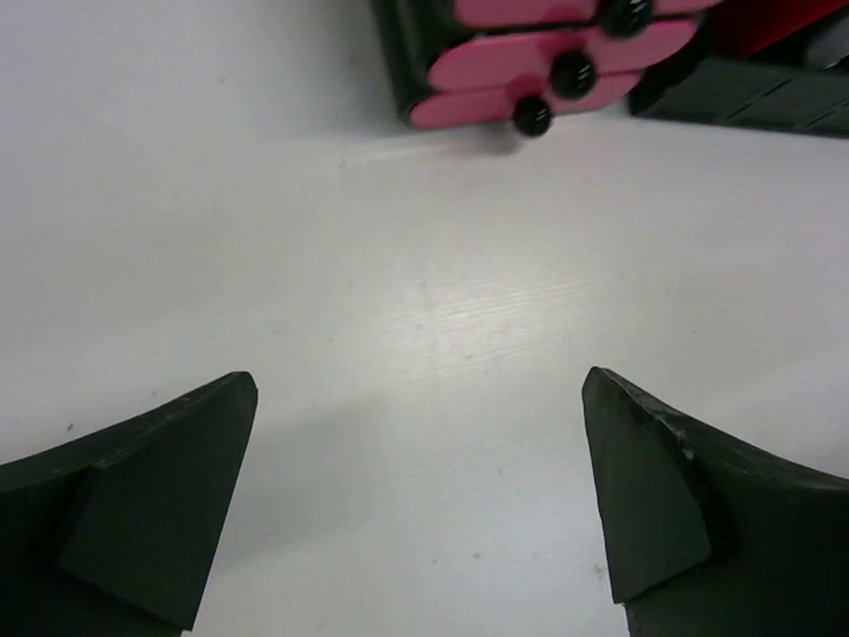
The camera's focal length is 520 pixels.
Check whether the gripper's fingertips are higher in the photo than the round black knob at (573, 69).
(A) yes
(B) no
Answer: B
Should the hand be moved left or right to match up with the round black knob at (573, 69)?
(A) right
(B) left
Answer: A
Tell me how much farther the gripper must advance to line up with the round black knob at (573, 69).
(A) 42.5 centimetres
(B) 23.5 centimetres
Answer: B
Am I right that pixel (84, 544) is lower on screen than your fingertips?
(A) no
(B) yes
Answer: B
